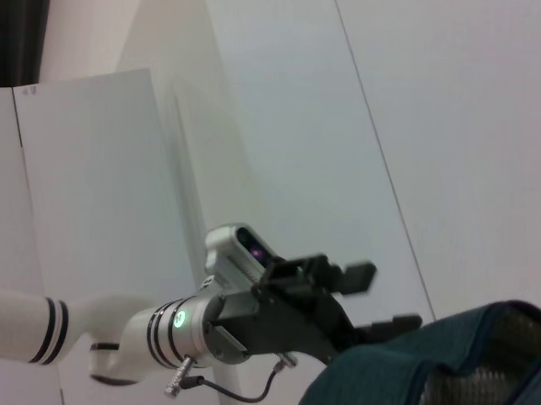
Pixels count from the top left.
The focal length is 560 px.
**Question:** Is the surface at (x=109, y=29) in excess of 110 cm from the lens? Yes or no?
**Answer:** Yes.

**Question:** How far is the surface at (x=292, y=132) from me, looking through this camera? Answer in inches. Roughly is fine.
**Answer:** About 38 in.

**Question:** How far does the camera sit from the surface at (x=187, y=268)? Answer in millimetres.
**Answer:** About 1397 mm.

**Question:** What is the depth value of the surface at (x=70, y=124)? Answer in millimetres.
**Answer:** About 1444 mm.

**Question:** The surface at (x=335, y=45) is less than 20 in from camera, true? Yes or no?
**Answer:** No.

